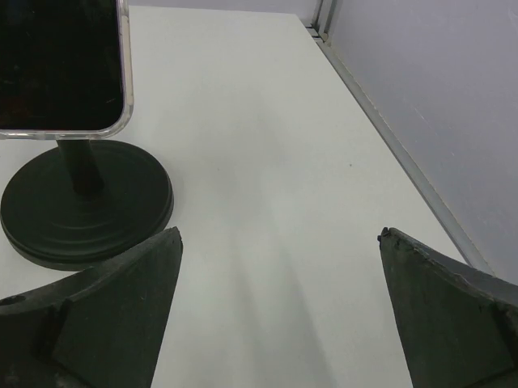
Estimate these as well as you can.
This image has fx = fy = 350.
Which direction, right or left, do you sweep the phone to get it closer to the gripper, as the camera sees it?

Right

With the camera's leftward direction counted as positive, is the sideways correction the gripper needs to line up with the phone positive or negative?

Positive

